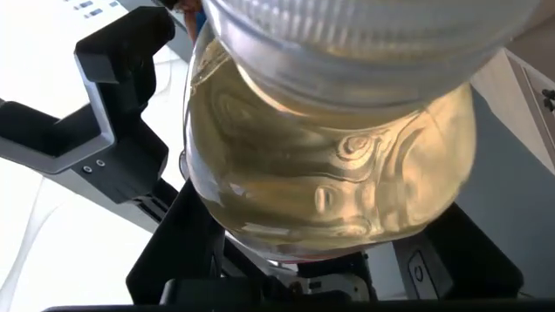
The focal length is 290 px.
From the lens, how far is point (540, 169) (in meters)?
1.17

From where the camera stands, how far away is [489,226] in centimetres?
116.7

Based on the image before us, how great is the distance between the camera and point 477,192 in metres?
1.29

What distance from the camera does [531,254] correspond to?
101.6 centimetres

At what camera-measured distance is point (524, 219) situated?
110.1 centimetres

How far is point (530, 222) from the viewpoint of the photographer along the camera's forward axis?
1.08 metres

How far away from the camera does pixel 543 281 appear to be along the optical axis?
3.121 ft

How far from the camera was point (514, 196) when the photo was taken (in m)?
1.18
